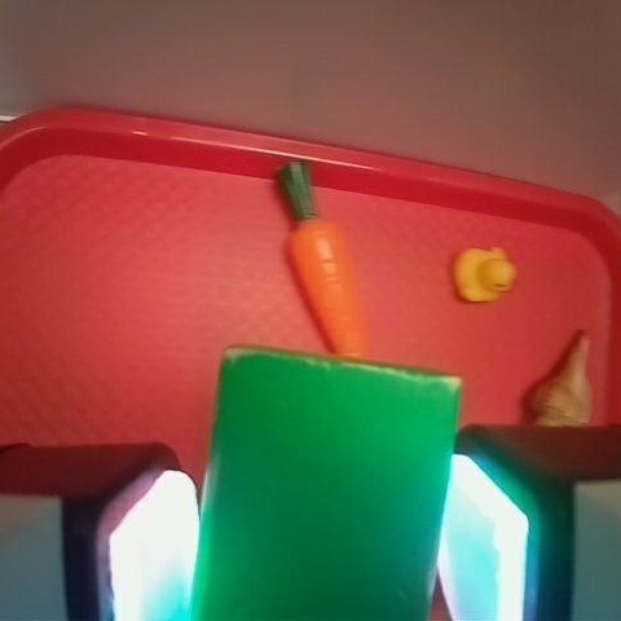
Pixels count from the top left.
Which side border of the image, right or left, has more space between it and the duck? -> Left
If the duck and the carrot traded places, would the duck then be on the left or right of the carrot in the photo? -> Left
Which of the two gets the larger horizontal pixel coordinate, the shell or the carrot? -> The shell
